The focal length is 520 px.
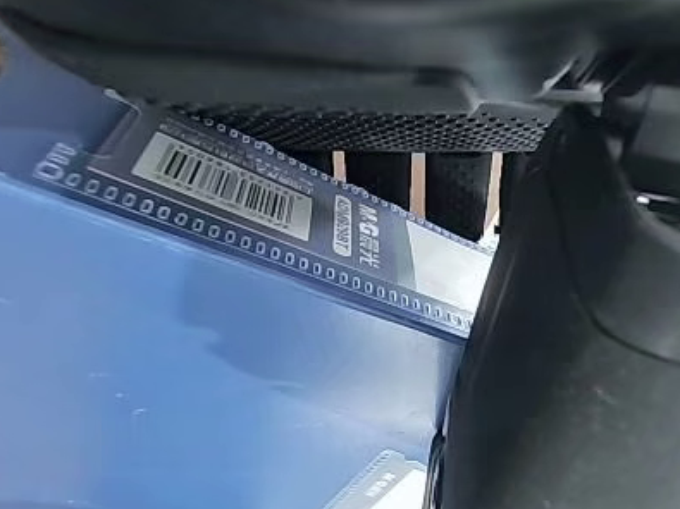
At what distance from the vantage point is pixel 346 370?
0.357 ft

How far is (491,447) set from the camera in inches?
2.79

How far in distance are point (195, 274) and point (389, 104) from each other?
0.186ft

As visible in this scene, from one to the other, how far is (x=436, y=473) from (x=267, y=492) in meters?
0.058

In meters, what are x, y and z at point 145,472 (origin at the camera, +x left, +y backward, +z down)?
(0.047, -0.141, 0.054)

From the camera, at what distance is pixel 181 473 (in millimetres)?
139

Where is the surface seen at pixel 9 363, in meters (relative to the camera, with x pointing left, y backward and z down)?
(0.070, -0.127, 0.023)

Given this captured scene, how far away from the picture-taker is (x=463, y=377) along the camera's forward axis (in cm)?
8.1

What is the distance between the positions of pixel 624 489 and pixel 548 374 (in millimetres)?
18

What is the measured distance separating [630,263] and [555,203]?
0.013 meters

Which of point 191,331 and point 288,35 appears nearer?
point 288,35

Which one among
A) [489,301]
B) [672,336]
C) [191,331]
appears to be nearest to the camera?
[672,336]

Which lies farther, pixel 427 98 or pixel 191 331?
pixel 191 331

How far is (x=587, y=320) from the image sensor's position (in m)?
0.055

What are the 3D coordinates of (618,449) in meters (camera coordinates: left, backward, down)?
(-0.033, -0.058, 0.024)

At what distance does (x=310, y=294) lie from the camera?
104 mm

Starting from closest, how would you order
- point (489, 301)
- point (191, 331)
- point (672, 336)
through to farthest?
1. point (672, 336)
2. point (489, 301)
3. point (191, 331)

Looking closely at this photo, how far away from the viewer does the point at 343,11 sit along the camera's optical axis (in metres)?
0.053

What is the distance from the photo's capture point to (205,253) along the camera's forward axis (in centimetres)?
10.2

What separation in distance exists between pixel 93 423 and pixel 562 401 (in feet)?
0.369

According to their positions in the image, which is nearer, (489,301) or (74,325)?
(489,301)

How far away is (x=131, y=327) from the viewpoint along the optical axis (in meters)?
0.116
